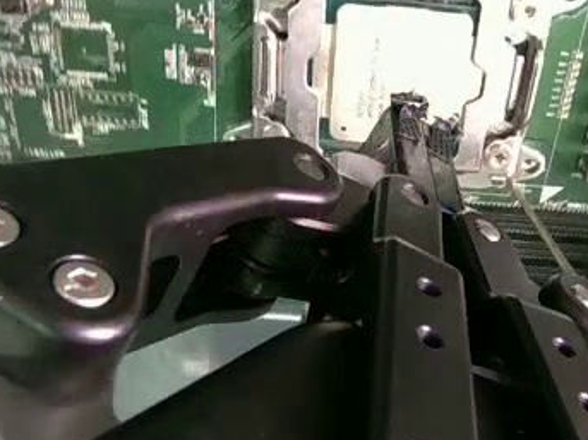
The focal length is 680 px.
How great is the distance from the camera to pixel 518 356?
0.094 m

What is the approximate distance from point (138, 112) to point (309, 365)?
15.0 cm

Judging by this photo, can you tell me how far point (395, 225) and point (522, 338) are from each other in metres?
0.028

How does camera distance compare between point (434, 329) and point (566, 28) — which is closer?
point (434, 329)

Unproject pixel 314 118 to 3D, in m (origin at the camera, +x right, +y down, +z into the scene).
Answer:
(0.006, -0.030, 0.203)

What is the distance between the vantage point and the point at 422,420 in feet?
0.232

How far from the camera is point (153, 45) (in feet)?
0.664

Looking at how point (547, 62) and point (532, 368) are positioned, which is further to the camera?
point (547, 62)

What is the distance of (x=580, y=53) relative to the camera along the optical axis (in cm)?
19.1

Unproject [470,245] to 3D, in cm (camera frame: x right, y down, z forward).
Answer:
(3.2, 0.5, 12.0)

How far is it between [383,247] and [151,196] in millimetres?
34

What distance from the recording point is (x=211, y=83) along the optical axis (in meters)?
0.207

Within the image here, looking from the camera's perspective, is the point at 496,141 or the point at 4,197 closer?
the point at 4,197

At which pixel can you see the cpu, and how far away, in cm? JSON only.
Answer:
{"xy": [384, 48], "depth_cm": 18.8}

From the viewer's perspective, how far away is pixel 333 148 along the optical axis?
0.682 feet

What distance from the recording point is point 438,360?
8.1 cm

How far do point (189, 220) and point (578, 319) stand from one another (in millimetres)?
67

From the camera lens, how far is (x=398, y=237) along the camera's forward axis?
0.356ft
